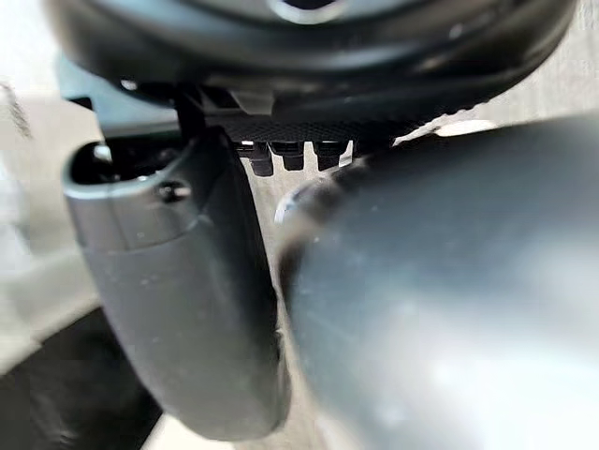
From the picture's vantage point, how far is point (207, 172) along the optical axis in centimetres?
4.9

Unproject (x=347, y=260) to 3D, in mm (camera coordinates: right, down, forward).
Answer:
(9, 7, 60)

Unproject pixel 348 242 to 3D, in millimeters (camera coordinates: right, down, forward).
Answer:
(9, 3, 62)

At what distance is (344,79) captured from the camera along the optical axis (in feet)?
0.162

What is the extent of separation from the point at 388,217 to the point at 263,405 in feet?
0.197

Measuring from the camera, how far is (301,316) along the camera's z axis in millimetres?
67

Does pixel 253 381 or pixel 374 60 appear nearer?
pixel 374 60

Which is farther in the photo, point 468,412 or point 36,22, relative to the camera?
point 36,22

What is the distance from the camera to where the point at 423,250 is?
2.06 inches

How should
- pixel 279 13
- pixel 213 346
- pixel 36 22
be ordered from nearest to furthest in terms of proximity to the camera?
1. pixel 279 13
2. pixel 213 346
3. pixel 36 22

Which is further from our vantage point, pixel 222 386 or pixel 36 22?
pixel 36 22

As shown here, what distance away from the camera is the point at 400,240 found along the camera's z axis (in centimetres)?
5.6

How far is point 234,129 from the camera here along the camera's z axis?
7.5 centimetres

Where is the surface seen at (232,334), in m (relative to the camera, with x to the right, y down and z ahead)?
(-0.016, 0.022, 0.060)

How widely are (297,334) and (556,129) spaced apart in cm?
6.9

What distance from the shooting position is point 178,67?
46 millimetres

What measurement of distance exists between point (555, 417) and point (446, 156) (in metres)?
0.048

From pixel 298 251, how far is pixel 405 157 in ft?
0.116

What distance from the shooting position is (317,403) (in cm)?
6.3

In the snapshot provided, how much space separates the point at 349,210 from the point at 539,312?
0.039 m

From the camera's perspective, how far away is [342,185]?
0.076m

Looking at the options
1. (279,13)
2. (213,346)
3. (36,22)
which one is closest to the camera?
(279,13)

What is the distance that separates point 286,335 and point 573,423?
2.33 inches
